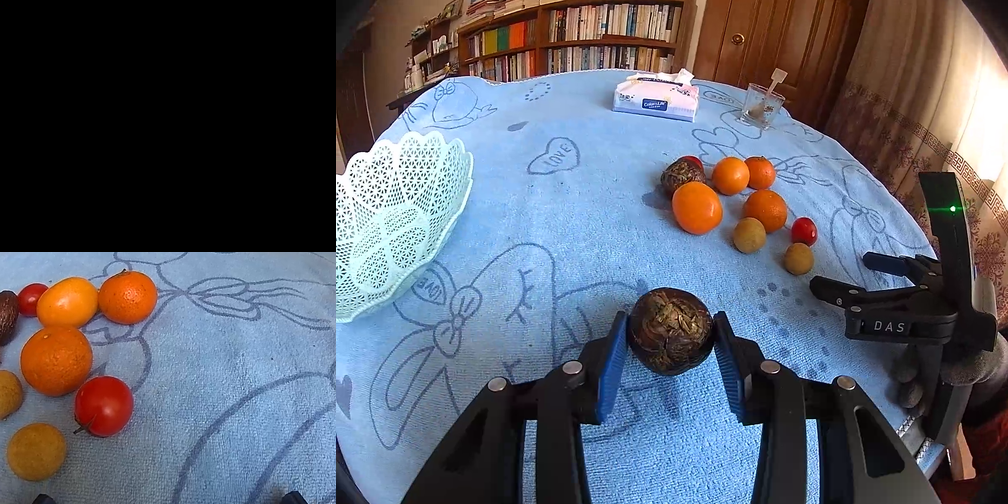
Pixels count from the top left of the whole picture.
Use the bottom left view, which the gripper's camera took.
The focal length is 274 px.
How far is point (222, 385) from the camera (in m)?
0.14
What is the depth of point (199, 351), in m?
0.16
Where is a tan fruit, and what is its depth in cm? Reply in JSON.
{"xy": [36, 452], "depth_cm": 10.5}
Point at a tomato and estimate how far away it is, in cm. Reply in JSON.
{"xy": [104, 406], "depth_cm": 11.5}
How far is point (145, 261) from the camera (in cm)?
22.7
